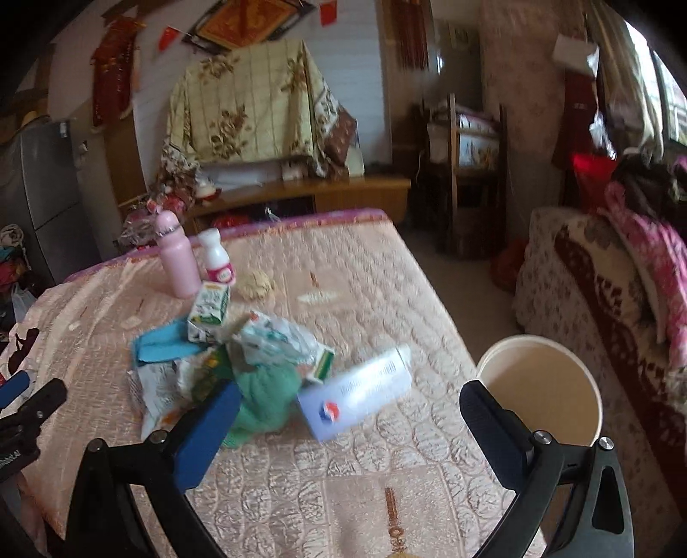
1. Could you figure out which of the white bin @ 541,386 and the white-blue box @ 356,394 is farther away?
The white bin
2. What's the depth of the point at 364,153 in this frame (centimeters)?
150.0 centimeters
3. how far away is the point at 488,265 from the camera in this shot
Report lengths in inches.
51.6 inches
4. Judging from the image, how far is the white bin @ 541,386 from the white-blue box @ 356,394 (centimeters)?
43.3 centimeters
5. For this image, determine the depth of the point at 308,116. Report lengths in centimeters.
118.7 centimeters
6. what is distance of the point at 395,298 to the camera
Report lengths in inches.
15.6 inches
